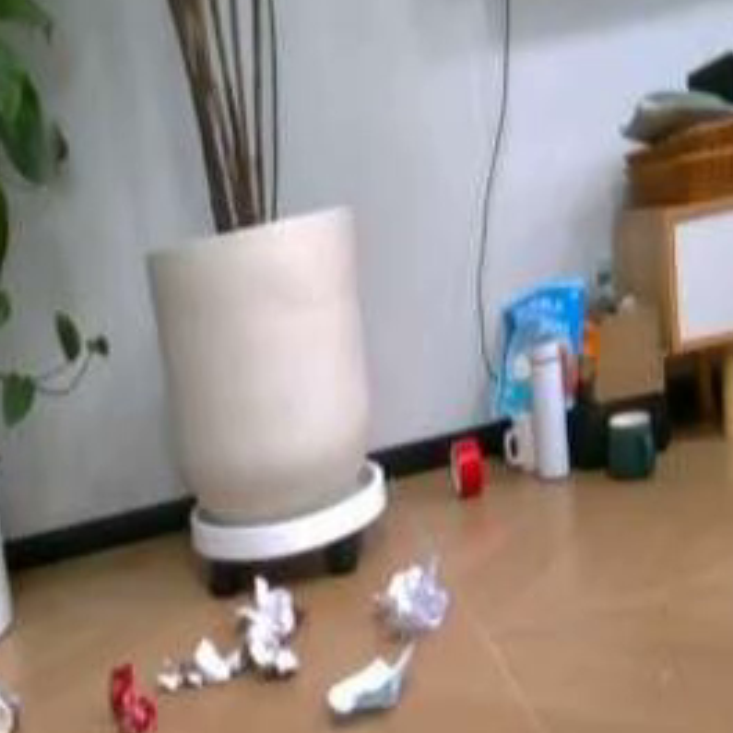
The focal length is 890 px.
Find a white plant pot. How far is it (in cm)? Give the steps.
Pixel: (255, 305)
Endpoints: (169, 387), (363, 355)
Span in pixels = sqrt((363 - 169)**2 + (387 - 355)**2) = 197 px
True span ~ 35.8 cm
Depth = focal length * true span / span in pixels = 890 * 35.8 / 197 = 161.7 cm
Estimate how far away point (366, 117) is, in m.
2.014
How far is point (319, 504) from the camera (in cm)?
163.2
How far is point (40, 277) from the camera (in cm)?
203.8
